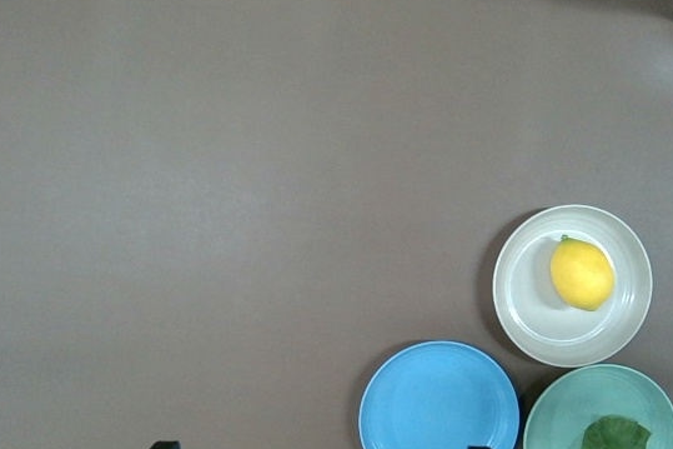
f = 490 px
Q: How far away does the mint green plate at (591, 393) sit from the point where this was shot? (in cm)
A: about 61.0 cm
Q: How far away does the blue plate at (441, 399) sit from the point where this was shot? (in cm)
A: about 60.9 cm
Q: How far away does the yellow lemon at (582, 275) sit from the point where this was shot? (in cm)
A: about 55.2 cm
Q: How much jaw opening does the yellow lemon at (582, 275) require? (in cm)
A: about 7.6 cm
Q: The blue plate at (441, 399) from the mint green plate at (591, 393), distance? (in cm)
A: about 19.1 cm
